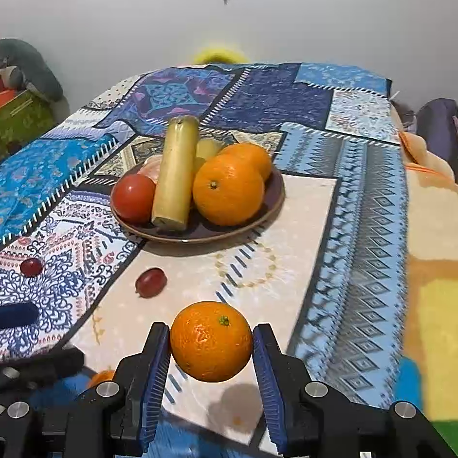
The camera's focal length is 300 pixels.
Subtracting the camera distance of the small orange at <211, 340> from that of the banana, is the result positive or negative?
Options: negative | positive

positive

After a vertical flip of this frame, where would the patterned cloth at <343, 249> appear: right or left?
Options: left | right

right

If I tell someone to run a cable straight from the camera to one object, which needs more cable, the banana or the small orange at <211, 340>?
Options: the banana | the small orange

the banana

